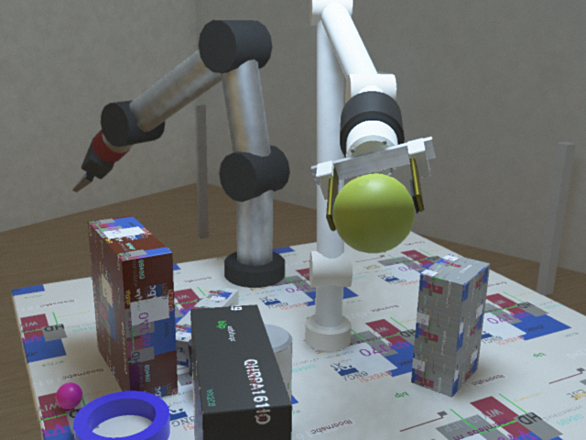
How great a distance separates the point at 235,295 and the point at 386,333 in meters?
0.247

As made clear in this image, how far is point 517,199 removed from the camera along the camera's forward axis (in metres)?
3.790

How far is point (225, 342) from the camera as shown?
52.7 cm

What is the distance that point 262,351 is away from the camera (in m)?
0.514

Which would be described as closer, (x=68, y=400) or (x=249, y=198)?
(x=68, y=400)

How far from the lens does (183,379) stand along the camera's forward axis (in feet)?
2.822

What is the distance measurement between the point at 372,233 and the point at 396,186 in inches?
1.89

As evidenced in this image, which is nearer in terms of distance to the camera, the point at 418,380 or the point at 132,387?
the point at 132,387

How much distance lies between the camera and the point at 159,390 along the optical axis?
0.813 meters

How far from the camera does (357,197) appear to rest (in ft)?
1.829

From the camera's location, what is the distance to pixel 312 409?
802 mm

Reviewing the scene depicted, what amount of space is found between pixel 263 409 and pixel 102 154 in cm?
100.5

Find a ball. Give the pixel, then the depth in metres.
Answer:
[69, 395], 0.778 metres

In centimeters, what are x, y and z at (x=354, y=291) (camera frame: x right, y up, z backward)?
(11.0, -12.8, -114.5)

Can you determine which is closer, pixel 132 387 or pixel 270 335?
pixel 270 335

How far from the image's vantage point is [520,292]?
115.6cm

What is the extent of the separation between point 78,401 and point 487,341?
0.591m

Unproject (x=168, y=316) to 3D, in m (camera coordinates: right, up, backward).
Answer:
(-0.152, -0.118, -0.791)
